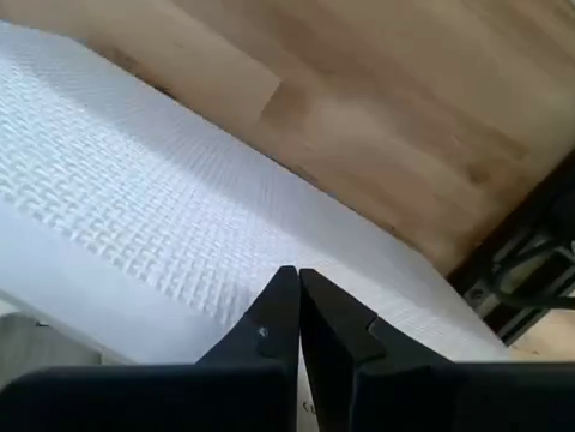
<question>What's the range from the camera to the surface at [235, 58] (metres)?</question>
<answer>0.260 m.</answer>
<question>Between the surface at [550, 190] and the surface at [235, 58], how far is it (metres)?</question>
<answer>0.232 m.</answer>
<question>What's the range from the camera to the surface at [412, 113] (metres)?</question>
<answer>0.280 m.</answer>
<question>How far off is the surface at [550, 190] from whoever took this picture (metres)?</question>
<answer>0.272 m.</answer>
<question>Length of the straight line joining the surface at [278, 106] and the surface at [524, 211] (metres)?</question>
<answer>0.196 m.</answer>
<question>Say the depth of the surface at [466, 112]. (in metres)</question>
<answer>0.281 m.</answer>
